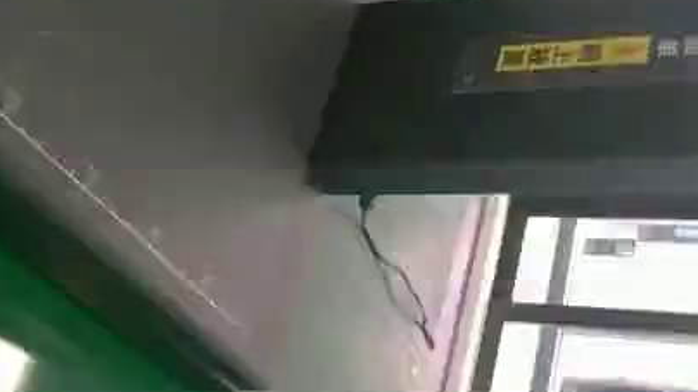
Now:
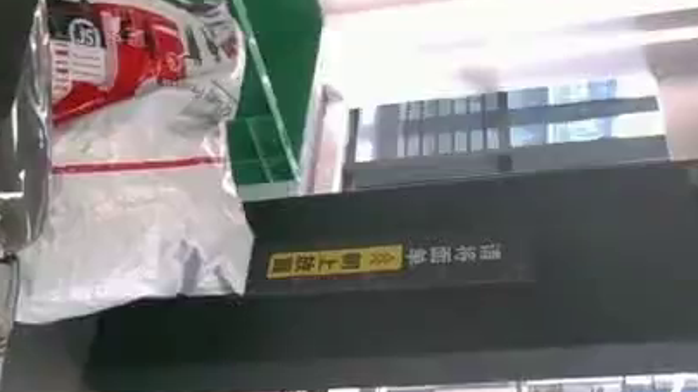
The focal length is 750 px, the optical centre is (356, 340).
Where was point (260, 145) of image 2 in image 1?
out of view
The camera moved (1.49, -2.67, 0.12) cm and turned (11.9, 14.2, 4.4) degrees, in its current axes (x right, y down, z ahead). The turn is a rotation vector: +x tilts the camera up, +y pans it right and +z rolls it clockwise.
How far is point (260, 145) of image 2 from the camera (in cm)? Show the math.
In image 1: out of view, so can't triangulate
Depth by eye ≈ 70.2 cm
